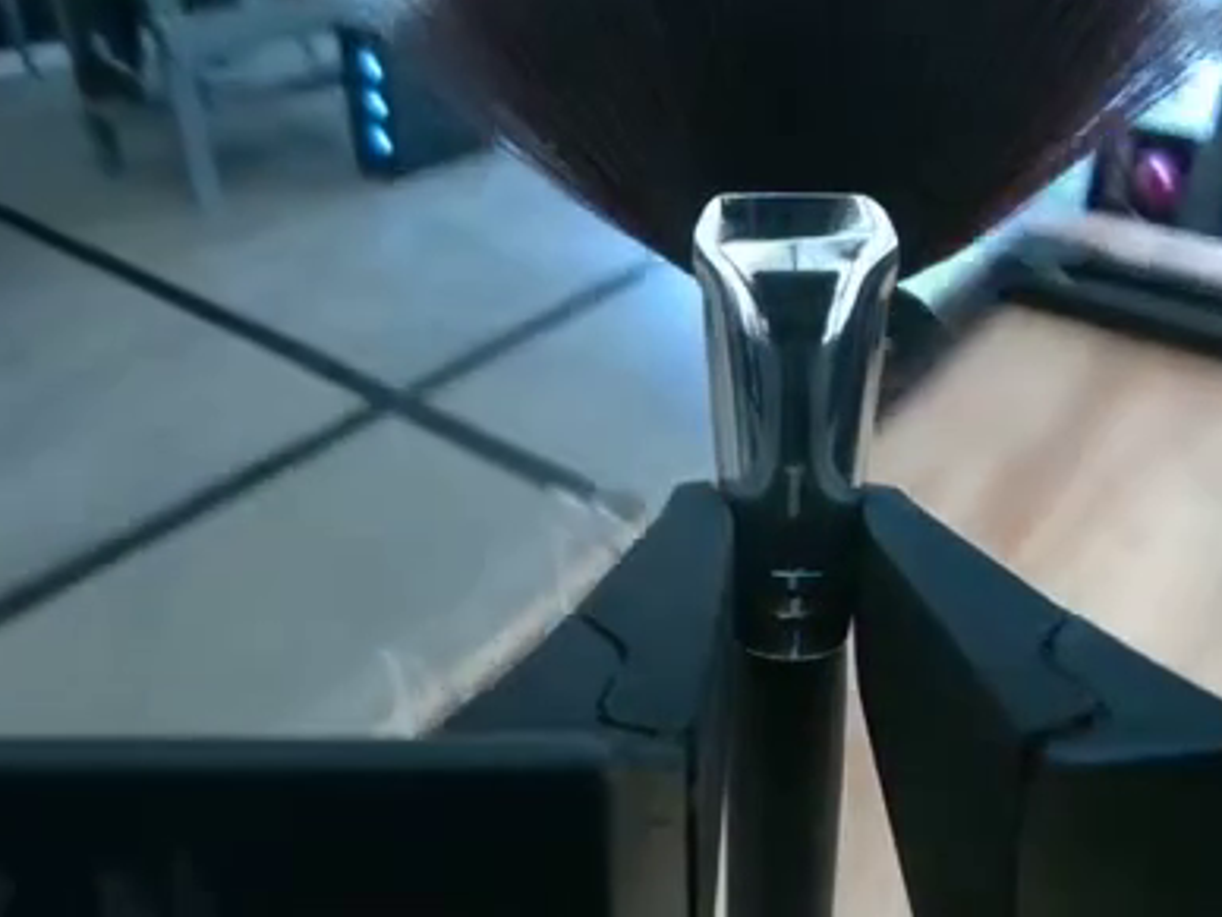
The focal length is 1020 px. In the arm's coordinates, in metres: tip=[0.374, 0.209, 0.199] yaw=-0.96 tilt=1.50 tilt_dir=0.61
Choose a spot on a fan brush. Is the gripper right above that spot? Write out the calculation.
Fan brush: pixel (798, 67)
Spot straight below the gripper: (797, 537)
Gap right in the image ≈ 0.001 m
Gap up in the image ≈ 0.008 m
Image right, in the arm's axes = (cos(yaw), sin(yaw)) = (cos(-0.96), sin(-0.96)) = (0.574, -0.819)
Image up, in the arm's axes = (-sin(yaw), cos(yaw)) = (0.819, 0.574)
Move = gap right × image right + gap up × image up = 0.001 × (0.574, -0.819) + 0.008 × (0.819, 0.574) = (0.007, 0.004) m
Target = tip + move = (0.374, 0.209) + (0.007, 0.004) = (0.381, 0.213) m
Length of the move = √(0.007² + 0.004²) = 0.008 m
Lined up (within 0.02 m)? 0.008 < 0.02, so yes
